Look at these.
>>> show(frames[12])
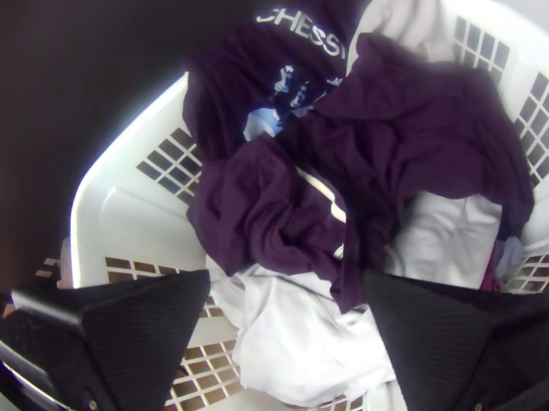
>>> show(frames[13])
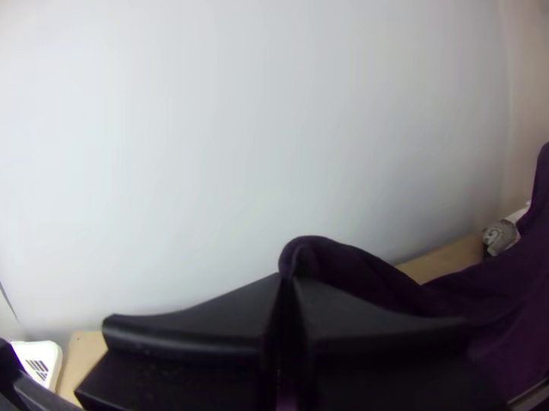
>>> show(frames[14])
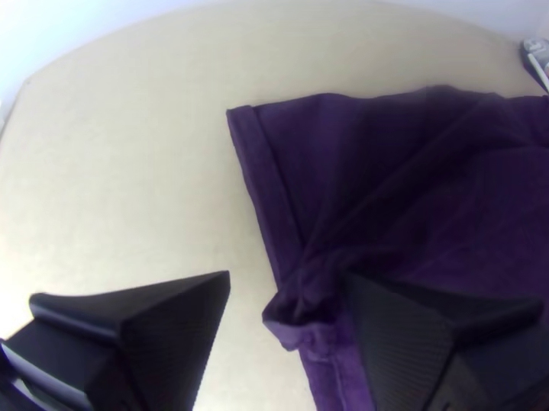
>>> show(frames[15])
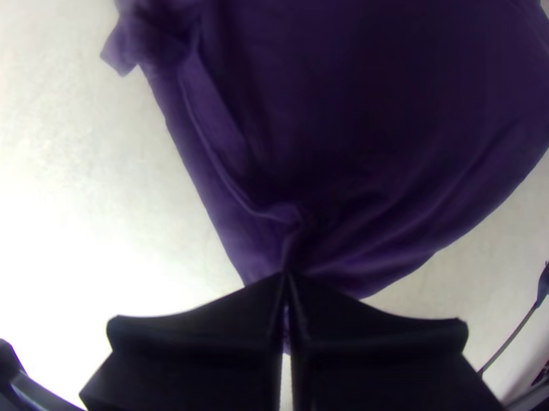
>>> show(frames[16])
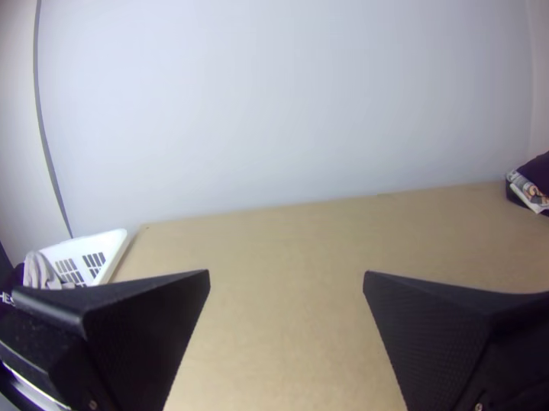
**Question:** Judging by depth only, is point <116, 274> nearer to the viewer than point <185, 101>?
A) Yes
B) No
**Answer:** A

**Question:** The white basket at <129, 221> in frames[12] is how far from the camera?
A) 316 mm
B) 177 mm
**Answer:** A

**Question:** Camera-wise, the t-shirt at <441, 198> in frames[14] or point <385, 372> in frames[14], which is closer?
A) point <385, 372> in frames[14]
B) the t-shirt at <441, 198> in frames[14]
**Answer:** A

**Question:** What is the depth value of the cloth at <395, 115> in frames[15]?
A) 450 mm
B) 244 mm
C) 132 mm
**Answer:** C

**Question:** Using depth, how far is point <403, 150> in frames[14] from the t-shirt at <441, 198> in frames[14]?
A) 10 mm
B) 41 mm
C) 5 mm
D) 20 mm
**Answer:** B

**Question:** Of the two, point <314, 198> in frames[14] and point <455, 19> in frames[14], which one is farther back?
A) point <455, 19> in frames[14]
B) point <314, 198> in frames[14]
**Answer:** A

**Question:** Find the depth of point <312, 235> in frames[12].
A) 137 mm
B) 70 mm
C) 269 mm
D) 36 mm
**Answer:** C

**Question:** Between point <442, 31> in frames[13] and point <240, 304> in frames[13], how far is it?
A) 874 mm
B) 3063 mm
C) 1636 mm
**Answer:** A

